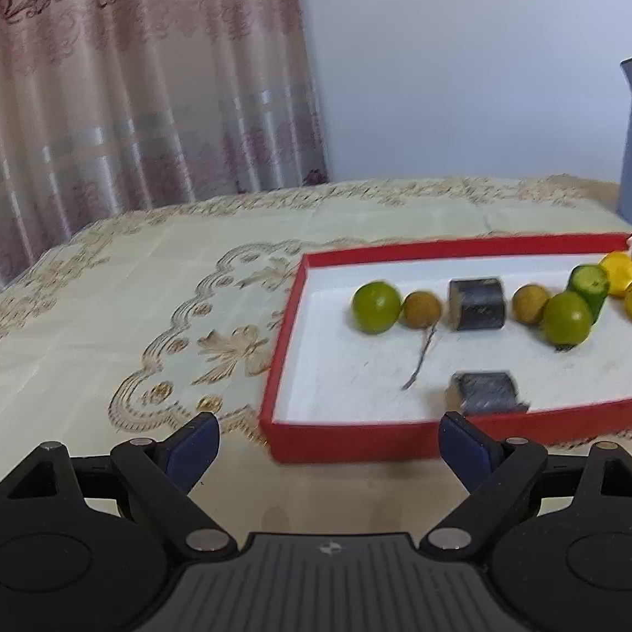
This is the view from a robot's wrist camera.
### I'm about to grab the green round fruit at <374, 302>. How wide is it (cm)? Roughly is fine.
3 cm.

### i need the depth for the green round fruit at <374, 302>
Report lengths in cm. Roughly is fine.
27 cm.

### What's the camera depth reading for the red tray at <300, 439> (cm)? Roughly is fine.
19 cm.

